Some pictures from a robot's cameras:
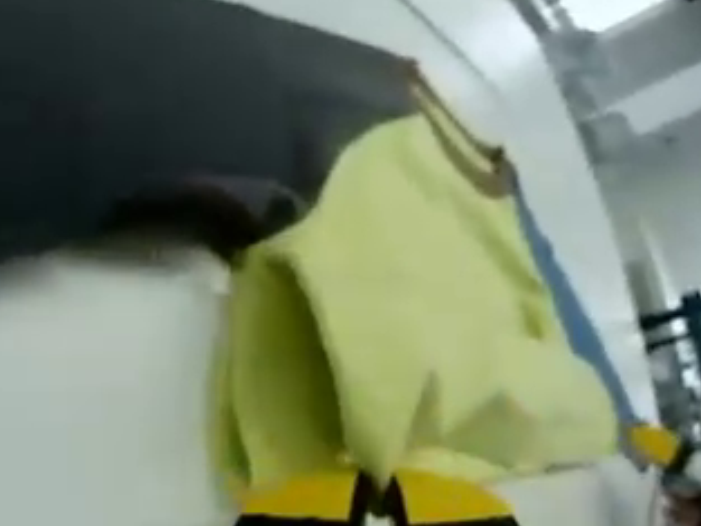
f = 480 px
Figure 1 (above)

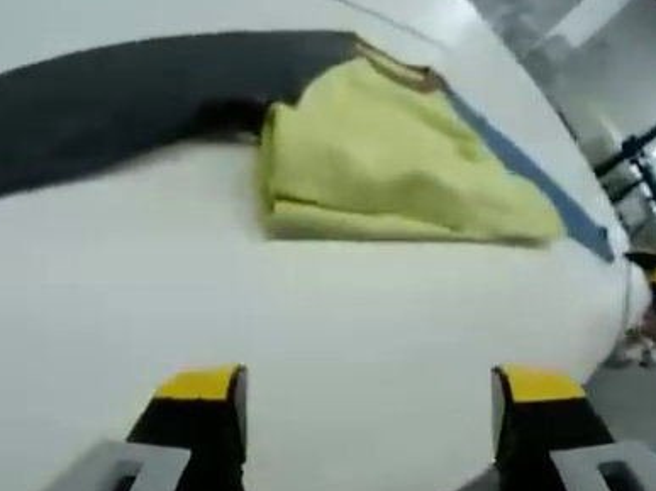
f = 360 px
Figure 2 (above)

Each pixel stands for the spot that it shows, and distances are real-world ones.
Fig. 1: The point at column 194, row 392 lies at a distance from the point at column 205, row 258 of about 1.7 inches.
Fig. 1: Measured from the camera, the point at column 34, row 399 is 3.5 inches away.
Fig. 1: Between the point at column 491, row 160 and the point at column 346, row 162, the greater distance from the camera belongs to the point at column 491, row 160.
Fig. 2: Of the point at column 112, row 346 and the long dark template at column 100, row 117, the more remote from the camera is the long dark template at column 100, row 117.
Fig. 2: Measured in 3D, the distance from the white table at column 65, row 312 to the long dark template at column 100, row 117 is 4.6 inches.
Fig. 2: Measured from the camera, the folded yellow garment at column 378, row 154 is 9.4 inches away.
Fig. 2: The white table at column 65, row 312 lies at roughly 5.2 inches from the camera.
